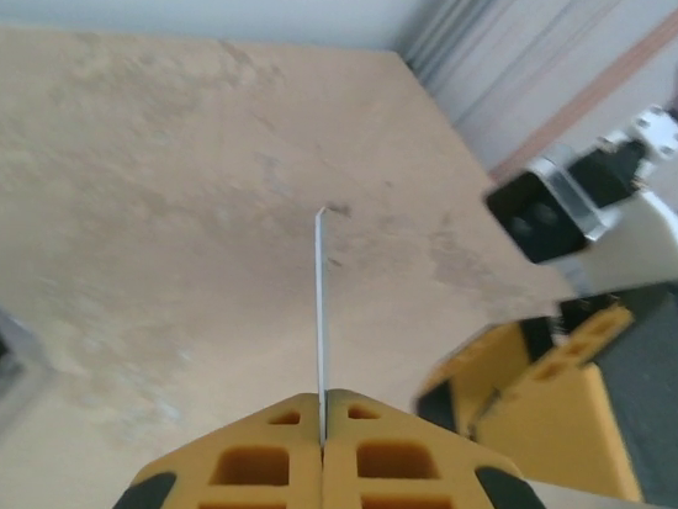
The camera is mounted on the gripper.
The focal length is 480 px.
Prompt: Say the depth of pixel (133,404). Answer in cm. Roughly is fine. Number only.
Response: 32

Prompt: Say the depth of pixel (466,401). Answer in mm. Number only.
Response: 200

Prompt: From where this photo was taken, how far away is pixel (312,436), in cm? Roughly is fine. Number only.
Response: 7

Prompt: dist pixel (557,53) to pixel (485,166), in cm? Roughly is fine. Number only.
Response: 20

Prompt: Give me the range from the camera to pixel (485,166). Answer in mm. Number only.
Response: 817

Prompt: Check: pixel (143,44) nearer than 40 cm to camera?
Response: Nope.

